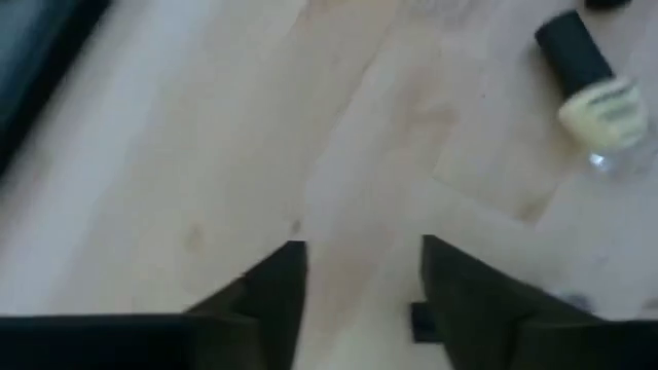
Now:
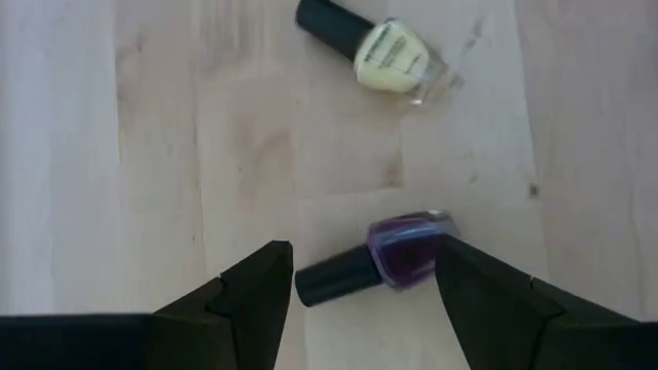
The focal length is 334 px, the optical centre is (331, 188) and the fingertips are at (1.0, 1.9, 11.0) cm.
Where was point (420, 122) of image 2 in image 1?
[587, 184]
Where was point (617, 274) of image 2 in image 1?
out of view
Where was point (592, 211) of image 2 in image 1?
out of view
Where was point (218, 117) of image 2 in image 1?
[400, 62]
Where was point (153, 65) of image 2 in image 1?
out of view
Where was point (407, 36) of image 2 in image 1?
[641, 107]
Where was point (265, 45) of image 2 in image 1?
[485, 27]
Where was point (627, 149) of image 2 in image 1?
out of view
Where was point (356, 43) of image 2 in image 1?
[586, 83]
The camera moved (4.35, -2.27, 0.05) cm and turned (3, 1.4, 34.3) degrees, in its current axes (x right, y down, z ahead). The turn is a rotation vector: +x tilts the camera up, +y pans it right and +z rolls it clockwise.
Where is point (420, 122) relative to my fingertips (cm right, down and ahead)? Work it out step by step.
In image 1: (587, 184)
Lens distortion: small
Corrected for the turn = (587, 184) rotated by (-3, -1.4, -34.3) degrees = (532, 63)
Parallax in x = 532 - 420 = 112 px
Pixels from centre = 532 - 331 = 201 px
Depth = (focal length * move right - pixels from centre * move ahead) / parallax = (334 * 4.35 - 201 * 0.05) / 112 = (1452.9 - 10.05) / 112 = 1442.85 / 112 = 12.9 cm
Right of the camera = (x - centre x) * depth / focal length = (420 - 331) * 12.9 / 334 = 3.4 cm
Down from the camera = (y - centre y) * depth / focal length = (122 - 188) * 12.9 / 334 = -2.5 cm
Offset = (right, down, depth) - fingertips = (3.4, -2.5, 12.9) - (1.0, 1.9, 11.0) = (2.4, -4.4, 1.9) cm
Is that point where the fingertips would close? no
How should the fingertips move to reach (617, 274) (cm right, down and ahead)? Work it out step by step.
In image 1: out of view, so can't triangulate
Depth by eye ≈ 10.9 cm
Right of the camera ≈ 9.5 cm
Down from the camera ≈ 2.9 cm
Offset = (right, down, depth) - fingertips = (9.5, 2.9, 10.9) - (1.0, 1.9, 11.0) = (8.5, 1.0, -0.1) cm
Is that point where the fingertips would close? no
